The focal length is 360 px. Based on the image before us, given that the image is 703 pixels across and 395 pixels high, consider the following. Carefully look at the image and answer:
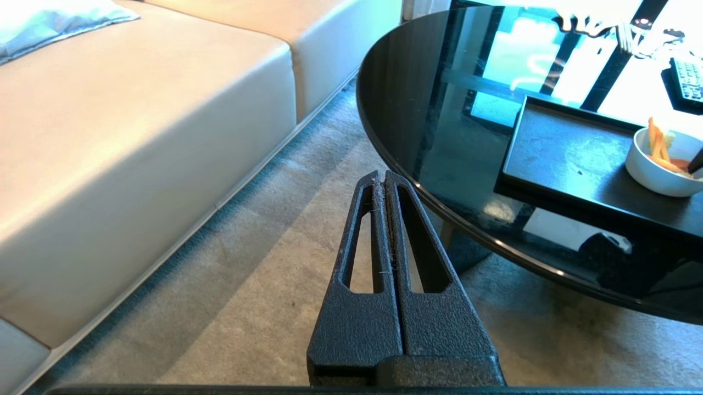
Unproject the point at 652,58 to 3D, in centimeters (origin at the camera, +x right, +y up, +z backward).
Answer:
(70.0, 34.4, -82.7)

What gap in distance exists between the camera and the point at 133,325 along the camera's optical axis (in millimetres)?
832

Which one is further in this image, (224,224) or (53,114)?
(224,224)

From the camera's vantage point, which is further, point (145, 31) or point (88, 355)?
point (145, 31)

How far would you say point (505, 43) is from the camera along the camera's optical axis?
2.861 feet

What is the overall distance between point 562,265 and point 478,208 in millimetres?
125

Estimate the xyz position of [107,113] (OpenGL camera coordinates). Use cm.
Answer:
(-44.9, 17.1, -65.7)

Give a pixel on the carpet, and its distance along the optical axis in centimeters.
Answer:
(264, 285), 91.0 centimeters

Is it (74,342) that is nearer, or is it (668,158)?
(668,158)

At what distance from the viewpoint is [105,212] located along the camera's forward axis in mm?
606

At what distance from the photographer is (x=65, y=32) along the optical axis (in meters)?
0.829

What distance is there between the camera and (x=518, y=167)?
21.78 inches

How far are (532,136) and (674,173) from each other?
19.4cm

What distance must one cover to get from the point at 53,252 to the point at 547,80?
963 mm

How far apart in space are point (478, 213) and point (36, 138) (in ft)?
2.390

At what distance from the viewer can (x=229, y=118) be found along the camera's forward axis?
2.661 ft

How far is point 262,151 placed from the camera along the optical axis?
3.290 ft

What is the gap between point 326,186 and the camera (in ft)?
3.793
